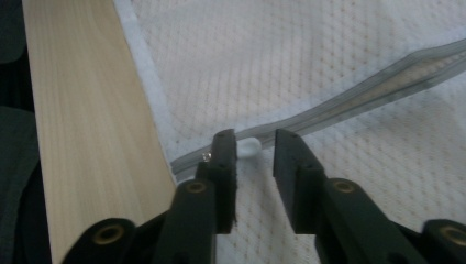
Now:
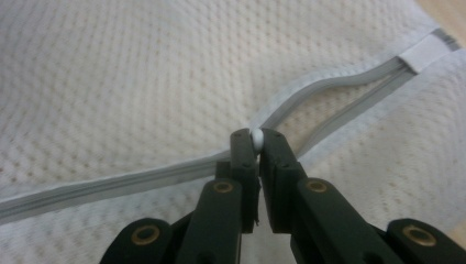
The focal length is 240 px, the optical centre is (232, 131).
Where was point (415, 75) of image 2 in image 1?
out of view
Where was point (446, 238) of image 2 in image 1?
on the gripper
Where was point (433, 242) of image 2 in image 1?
on the gripper
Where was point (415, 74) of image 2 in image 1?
out of view
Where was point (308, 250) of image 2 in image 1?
on the gripper
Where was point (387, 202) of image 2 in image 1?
out of view
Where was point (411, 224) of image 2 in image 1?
on the gripper
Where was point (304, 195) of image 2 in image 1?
on the gripper
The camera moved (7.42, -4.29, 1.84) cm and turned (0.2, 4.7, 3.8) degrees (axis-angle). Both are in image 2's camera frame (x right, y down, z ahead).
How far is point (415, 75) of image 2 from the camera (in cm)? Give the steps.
In image 1: out of view, so can't triangulate
Depth ~ 12.8 cm
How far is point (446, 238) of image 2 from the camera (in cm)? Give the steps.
In image 1: it moves with the camera, so can't triangulate
Depth ~ 5.4 cm
